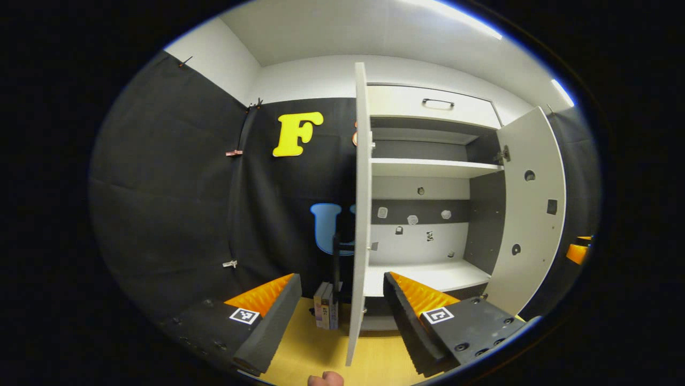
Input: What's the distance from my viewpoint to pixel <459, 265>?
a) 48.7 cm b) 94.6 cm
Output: a
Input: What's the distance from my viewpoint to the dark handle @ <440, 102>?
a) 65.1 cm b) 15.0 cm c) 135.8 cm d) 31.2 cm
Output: d
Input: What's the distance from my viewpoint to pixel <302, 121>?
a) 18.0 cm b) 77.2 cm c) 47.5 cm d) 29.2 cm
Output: b
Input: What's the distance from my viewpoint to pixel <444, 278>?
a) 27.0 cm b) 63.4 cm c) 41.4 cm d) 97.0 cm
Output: c
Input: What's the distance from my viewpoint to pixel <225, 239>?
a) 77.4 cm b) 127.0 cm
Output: a
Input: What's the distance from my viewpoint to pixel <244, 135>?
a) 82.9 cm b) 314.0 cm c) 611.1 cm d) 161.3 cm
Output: a
